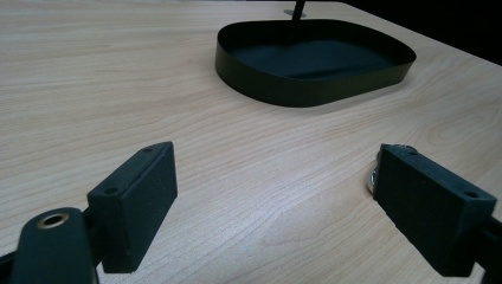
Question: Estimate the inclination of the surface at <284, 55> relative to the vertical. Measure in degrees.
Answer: 88

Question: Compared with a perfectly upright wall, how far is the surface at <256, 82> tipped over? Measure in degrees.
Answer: 2

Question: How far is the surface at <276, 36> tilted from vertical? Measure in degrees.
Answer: 11

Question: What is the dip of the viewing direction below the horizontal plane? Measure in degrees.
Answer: 41

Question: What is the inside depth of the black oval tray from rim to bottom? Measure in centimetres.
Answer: 2.9

